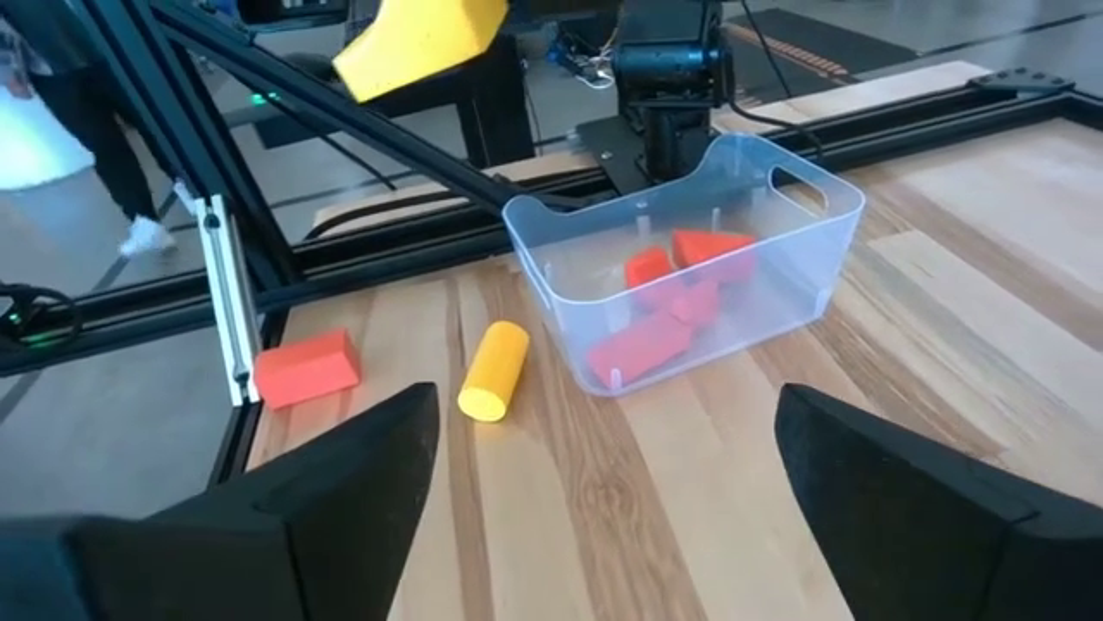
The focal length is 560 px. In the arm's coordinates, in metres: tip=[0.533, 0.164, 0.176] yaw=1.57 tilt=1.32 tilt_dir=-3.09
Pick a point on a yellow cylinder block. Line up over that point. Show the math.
Yellow cylinder block: at (493, 370)
Where the gripper would land: below the image
Error right in the image ≈ -0.077 m
Error up in the image ≈ 0.180 m
Image right, in the arm's axes = (cos(yaw), sin(yaw)) = (cos(1.57), sin(1.57)) = (0.001, 1.000)
Image up, in the arm's axes = (-sin(yaw), cos(yaw)) = (-1.000, 0.001)
Move = error right × image right + error up × image up = -0.077 × (0.001, 1.000) + 0.180 × (-1.000, 0.001) = (-0.180, -0.077) m
New position = tip + move = (0.533, 0.164) + (-0.180, -0.077) = (0.353, 0.087) m
Distance to move = √((-0.180)² + (-0.077)²) = 0.196 m
Lined up before the move (within 0.02 m)? 0.196 ≥ 0.02, so no
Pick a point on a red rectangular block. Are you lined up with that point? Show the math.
Red rectangular block: at (305, 368)
Where the gripper would land: below the image
Error right in the image ≈ -0.204 m
Error up in the image ≈ 0.198 m
Image right, in the arm's axes = (cos(yaw), sin(yaw)) = (cos(1.57), sin(1.57)) = (0.001, 1.000)
Image up, in the arm's axes = (-sin(yaw), cos(yaw)) = (-1.000, 0.001)
Move = error right × image right + error up × image up = -0.204 × (0.001, 1.000) + 0.198 × (-1.000, 0.001) = (-0.198, -0.204) m
New position = tip + move = (0.533, 0.164) + (-0.198, -0.204) = (0.335, -0.040) m
Distance to move = √((-0.198)² + (-0.204)²) = 0.284 m
Lined up (within 0.02 m)? 0.284 ≥ 0.02, so no
